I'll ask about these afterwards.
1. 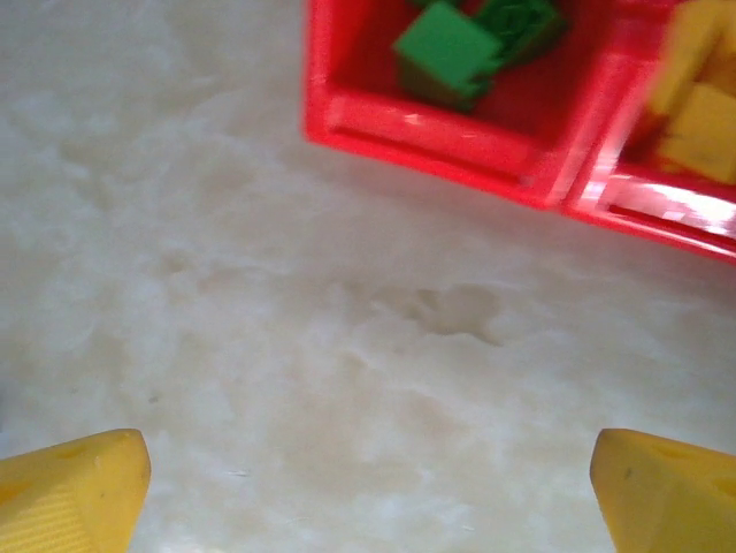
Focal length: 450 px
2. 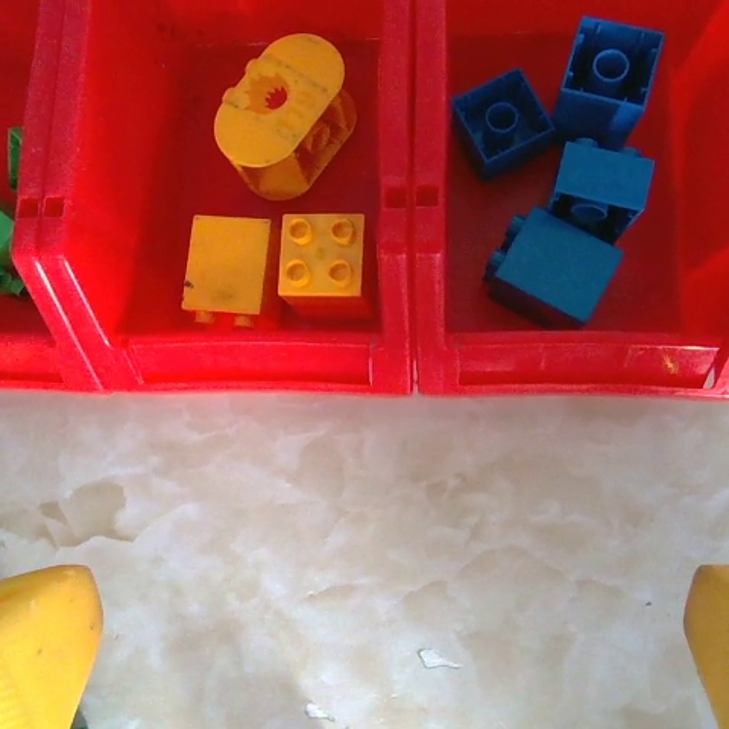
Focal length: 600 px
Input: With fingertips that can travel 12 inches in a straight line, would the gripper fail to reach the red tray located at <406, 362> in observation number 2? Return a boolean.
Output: False
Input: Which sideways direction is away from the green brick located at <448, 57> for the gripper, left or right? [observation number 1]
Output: Left.
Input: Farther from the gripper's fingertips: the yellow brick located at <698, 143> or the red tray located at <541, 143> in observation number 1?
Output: The yellow brick.
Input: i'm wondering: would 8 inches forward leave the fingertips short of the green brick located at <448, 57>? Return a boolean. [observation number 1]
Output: False
